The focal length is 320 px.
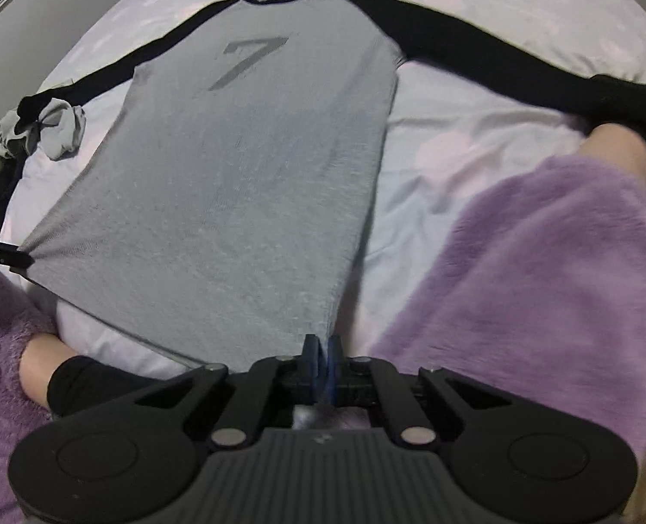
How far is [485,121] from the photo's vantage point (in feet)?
0.842

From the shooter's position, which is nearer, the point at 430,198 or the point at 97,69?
the point at 430,198

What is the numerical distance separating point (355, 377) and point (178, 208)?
0.248 m

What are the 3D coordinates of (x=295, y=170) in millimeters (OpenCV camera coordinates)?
(-23, -78, 267)

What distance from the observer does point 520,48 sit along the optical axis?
28.6 cm

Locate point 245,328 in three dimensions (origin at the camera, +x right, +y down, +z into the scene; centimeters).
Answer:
(-5.8, 5.0, 23.4)

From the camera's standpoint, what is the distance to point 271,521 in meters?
0.035

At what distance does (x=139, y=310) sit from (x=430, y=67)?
380 millimetres

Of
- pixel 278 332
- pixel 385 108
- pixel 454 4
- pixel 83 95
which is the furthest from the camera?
pixel 83 95

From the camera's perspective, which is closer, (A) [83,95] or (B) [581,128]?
(B) [581,128]

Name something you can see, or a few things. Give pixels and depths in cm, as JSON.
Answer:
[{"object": "sleeves", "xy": [502, 63], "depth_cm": 27.8}]

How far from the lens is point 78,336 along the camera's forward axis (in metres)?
0.258

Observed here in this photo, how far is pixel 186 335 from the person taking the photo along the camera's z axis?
238 mm

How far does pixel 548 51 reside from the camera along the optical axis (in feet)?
0.914

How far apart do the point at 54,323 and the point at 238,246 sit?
0.833ft

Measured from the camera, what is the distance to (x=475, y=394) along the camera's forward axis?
7.2 cm

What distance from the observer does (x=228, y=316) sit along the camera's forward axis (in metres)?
0.238

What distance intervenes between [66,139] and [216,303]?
0.363 metres
